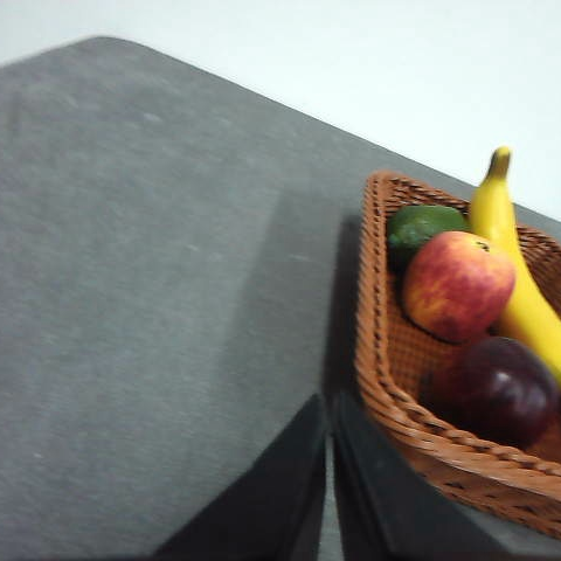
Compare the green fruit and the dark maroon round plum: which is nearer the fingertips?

dark maroon round plum

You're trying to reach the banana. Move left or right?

right

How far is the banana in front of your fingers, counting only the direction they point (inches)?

8.9

